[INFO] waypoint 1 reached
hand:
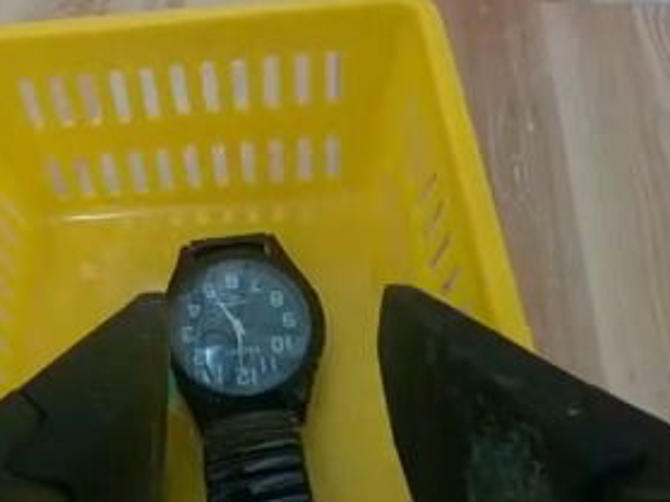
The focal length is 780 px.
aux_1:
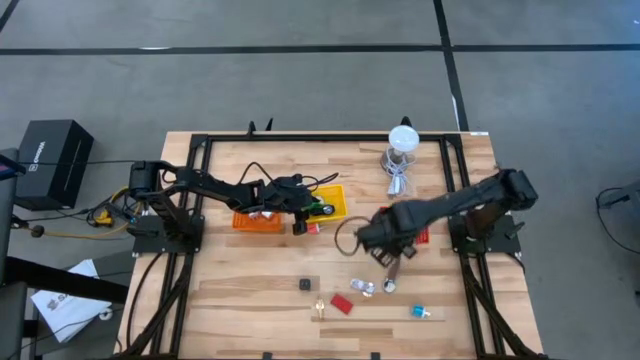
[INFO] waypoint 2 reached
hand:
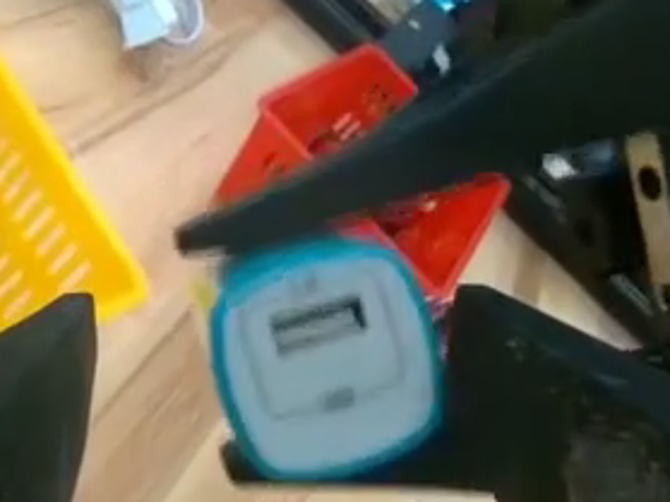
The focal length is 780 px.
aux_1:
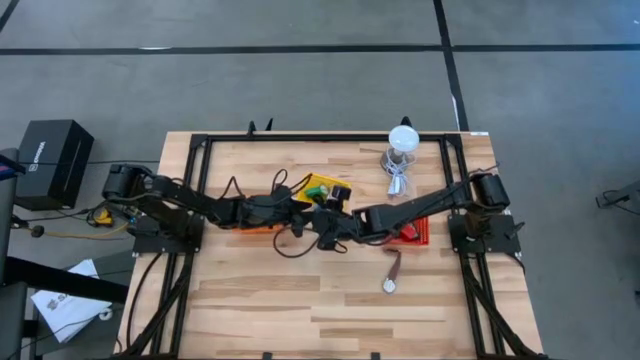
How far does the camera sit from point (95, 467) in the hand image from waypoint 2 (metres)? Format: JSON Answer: {"result_m": 0.241}
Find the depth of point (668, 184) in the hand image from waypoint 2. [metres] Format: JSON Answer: {"result_m": 0.136}
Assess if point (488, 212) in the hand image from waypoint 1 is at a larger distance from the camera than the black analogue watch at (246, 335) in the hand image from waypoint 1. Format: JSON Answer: {"result": false}
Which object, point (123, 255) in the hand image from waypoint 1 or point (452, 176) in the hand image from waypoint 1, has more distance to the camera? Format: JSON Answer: {"result": "point (123, 255) in the hand image from waypoint 1"}
